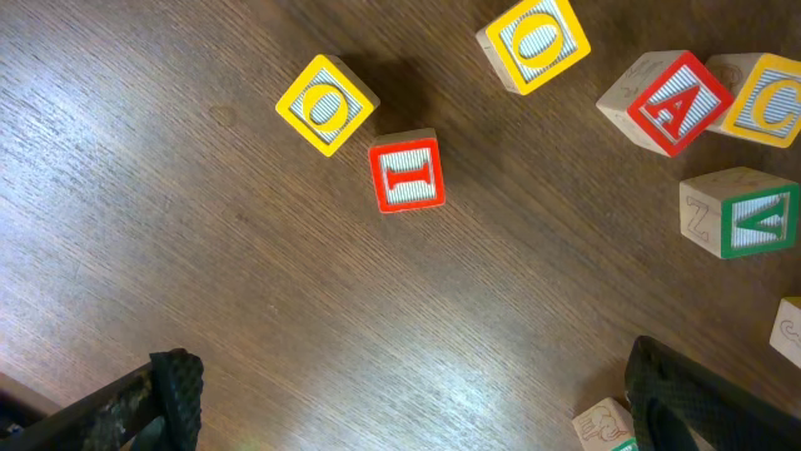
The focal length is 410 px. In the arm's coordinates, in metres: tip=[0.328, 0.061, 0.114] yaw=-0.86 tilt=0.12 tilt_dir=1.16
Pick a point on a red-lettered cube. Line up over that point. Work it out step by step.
Red-lettered cube: pixel (404, 152)
Going straight down, the gripper lands at: (412, 210)
Offset right in the picture ≈ -0.003 m
Offset up in the picture ≈ 0.036 m
Picture right, in the arm's axes = (cos(yaw), sin(yaw)) = (cos(-0.86), sin(-0.86)) = (0.652, -0.758)
Picture up, in the arm's axes = (-sin(yaw), cos(yaw)) = (0.758, 0.652)
Move = offset right × picture right + offset up × picture up = -0.003 × (0.652, -0.758) + 0.036 × (0.758, 0.652) = (0.025, 0.026) m
New position = tip + move = (0.328, 0.061) + (0.025, 0.026) = (0.353, 0.087) m
Length of the move = √(0.025² + 0.026²) = 0.036 m
Lined up already (within 0.02 m)? 0.036 ≥ 0.02, so no
